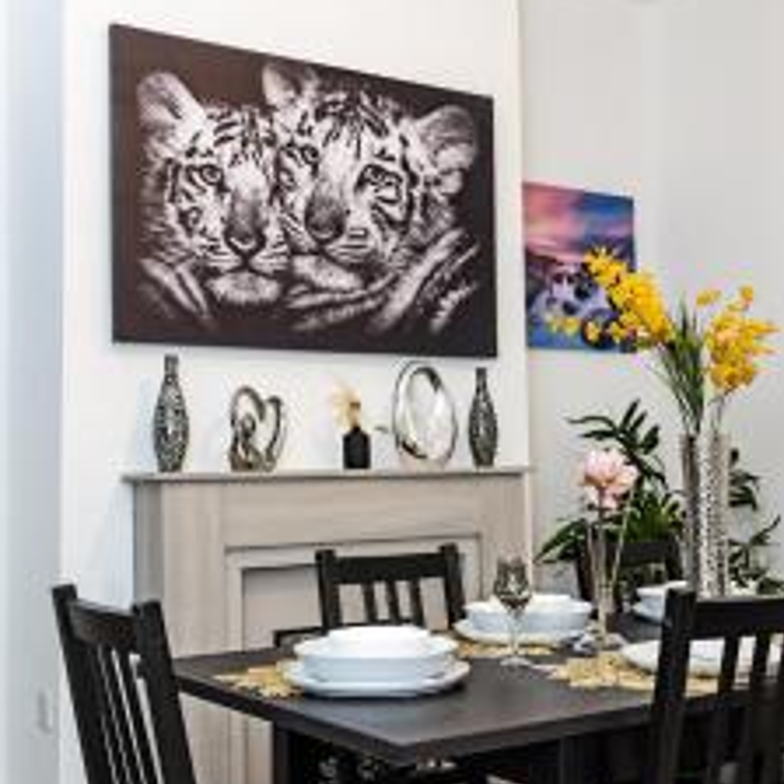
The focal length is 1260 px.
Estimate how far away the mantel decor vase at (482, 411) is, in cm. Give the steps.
Opposite edges: (482, 366), (482, 468)
Real span ≈ 32.6 cm
Span in pixels = 468 - 366 = 102 px
Depth = focal length × real span / span in pixels = 1260 × 32.6 / 102 = 402.7 cm
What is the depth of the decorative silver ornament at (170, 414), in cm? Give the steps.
Opposite edges: (170, 354), (170, 473)
Real span ≈ 32.7 cm
Span in pixels = 473 - 354 = 119 px
Depth = focal length × real span / span in pixels = 1260 × 32.7 / 119 = 346.2 cm
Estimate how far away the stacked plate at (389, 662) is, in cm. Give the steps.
Opposite edges: (286, 666), (470, 666)
Real span ≈ 27.9 cm
Span in pixels = 470 - 286 = 184 px
Depth = focal length × real span / span in pixels = 1260 × 27.9 / 184 = 191.1 cm
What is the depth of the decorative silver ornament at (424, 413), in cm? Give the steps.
Opposite edges: (424, 361), (424, 466)
Real span ≈ 33.3 cm
Span in pixels = 466 - 361 = 105 px
Depth = focal length × real span / span in pixels = 1260 × 33.3 / 105 = 399.6 cm
